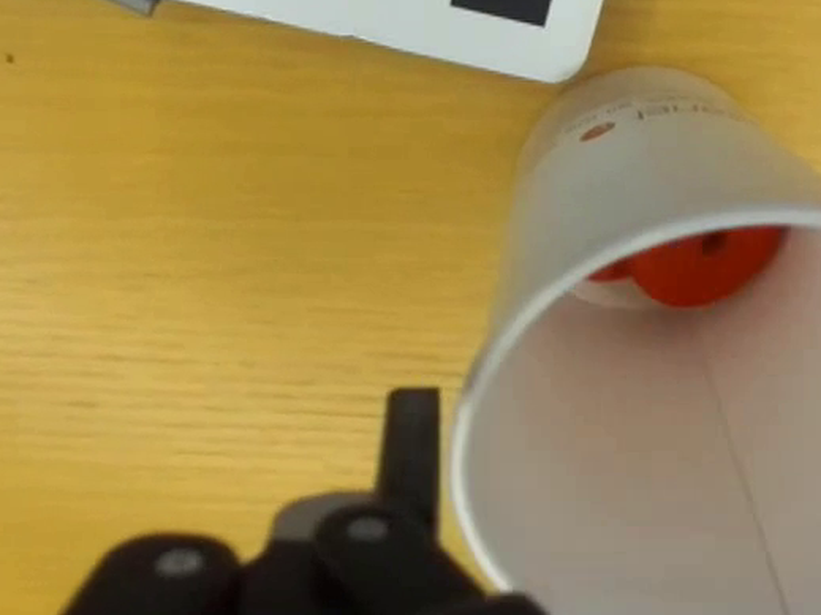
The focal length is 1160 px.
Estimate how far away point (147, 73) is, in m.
0.266
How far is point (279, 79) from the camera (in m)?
0.266
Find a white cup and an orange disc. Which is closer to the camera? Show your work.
White cup: pixel (671, 430), depth ~ 24.6 cm
Orange disc: pixel (698, 267), depth ~ 27.8 cm
Comparison: 24.6 < 27.8
Closer: white cup
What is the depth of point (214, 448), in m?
0.315
